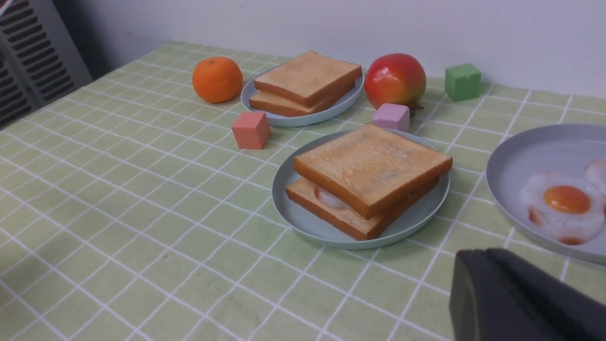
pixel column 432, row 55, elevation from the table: 32 millimeters.
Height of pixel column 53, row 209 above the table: 0 millimeters.
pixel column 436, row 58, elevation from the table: 29 millimeters.
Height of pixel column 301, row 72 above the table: 40 millimeters.
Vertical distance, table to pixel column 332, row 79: 38 millimeters.
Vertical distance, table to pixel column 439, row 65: 18 millimeters.
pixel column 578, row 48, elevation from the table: 60 millimeters.
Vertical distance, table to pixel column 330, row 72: 39 millimeters.
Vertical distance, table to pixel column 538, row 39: 67 millimeters.
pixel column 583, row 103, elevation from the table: 0 millimeters.
